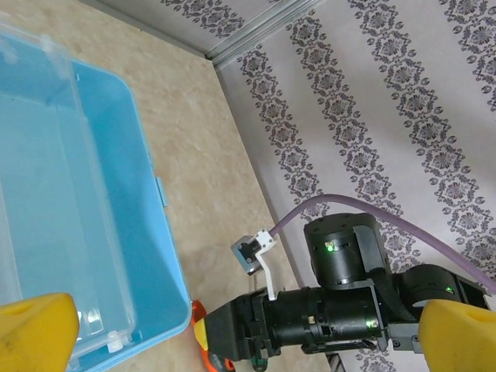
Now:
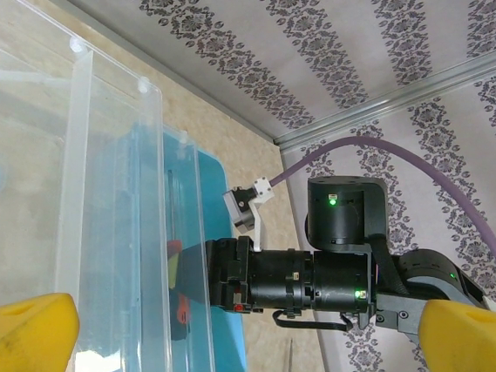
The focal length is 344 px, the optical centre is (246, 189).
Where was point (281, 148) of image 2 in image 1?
[215, 62]
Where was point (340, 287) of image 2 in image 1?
moved
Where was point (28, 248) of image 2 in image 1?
out of view
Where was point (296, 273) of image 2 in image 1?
moved
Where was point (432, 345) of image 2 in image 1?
on the gripper
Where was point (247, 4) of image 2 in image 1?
out of view
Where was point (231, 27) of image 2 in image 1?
out of view
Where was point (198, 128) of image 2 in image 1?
[96, 44]
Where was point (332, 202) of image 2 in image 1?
moved
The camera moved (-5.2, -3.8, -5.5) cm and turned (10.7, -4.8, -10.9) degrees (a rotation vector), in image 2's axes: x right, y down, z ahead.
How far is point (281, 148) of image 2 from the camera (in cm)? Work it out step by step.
Same point in image 1: (215, 62)
Lens distortion: small
Without the rotation = (215, 62) rotated by (-10.7, 4.8, 10.9) degrees = (262, 130)
Disparity in x = 262 - 281 = -19 px
Pixels from centre = 262 - 246 = 16 px
Depth = (focal length * move right - pixels from centre * move ahead) / disparity = (344 * (-5.2) - 16 * (-5.5)) / (-19) = (-1788.8 - (-88)) / (-19) = -1700.8 / (-19) = 89.5 cm
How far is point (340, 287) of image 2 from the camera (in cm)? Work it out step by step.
Same point in image 1: it moved, so can't triangulate
Estimated depth ~ 29.6 cm
